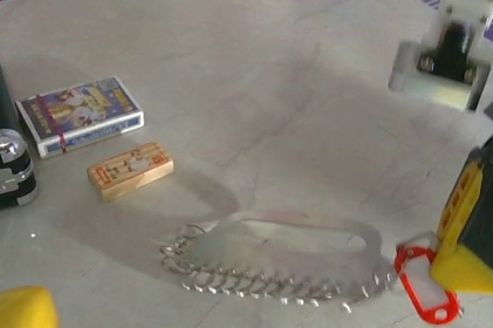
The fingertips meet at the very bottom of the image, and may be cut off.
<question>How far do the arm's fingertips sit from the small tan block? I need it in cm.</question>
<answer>~29.3 centimetres</answer>
